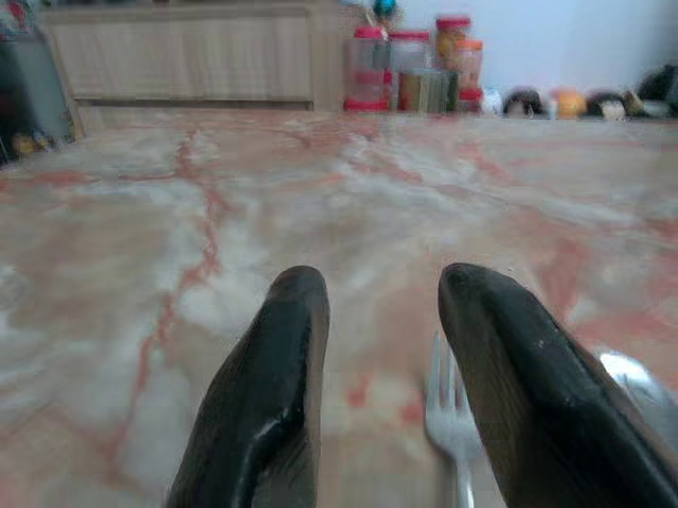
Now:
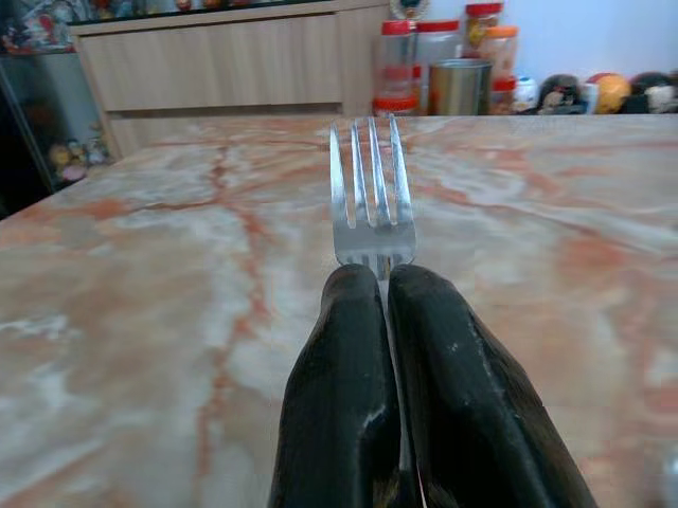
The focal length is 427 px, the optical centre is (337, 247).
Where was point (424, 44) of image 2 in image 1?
[395, 52]
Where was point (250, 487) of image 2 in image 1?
[186, 401]
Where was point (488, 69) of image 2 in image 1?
[455, 78]
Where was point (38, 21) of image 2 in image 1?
[8, 9]
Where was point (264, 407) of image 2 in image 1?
[207, 340]
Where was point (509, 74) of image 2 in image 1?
[475, 85]
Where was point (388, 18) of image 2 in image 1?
[361, 24]
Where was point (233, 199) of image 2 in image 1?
[196, 174]
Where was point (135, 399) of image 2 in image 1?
[79, 333]
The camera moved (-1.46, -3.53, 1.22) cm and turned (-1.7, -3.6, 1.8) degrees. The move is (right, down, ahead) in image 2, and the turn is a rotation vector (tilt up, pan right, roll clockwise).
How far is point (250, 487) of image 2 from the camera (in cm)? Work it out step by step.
In image 1: (186, 401)
Lens distortion: small
Corrected for the turn = (186, 401) rotated by (1.7, 3.6, -1.8) degrees = (221, 388)
Disparity in y = 388 − 487 = -99 px
Pixels from centre = 388 − 247 = 141 px
Depth = (focal length × move down − pixels from centre × move ahead) / disparity = (427 × (-3.53) − 141 × 1.22) / (-99) = (-1507.31 − 172.02) / (-99) = -1679.33 / (-99) = 17.0 cm
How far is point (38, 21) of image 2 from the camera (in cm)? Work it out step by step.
In image 1: (8, 9)
Lens distortion: small
Corrected for the turn = (8, 9) rotated by (1.7, 3.6, -1.8) degrees = (37, 13)
Disparity in y = 13 − 21 = -8 px, too small to triangulate
Depth by eye ≈ 121.2 cm
